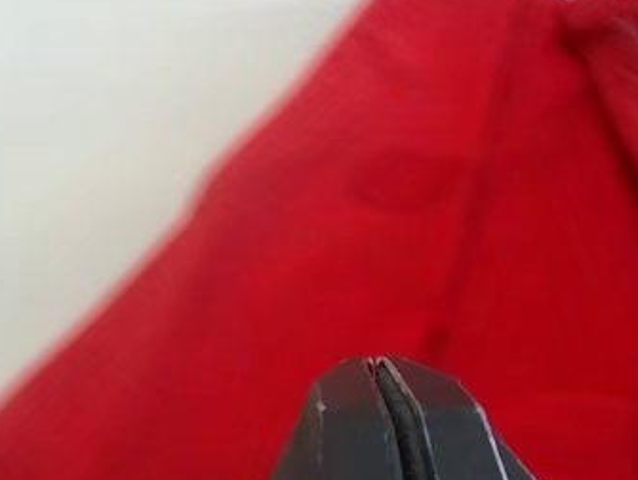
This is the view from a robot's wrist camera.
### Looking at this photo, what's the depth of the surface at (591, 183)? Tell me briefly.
Close to 22.0 centimeters.

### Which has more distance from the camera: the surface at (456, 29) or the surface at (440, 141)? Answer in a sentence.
The surface at (456, 29) is the more distant one.

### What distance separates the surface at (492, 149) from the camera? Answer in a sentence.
Its depth is about 23.9 centimeters.

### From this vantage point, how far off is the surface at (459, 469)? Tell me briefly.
6.7 centimeters.

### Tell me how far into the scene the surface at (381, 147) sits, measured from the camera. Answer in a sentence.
That's 23.2 centimeters.

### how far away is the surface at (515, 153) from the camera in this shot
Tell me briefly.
Approximately 23.8 centimeters.

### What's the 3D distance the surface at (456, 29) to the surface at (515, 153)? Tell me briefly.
Looks like 9.8 centimeters.

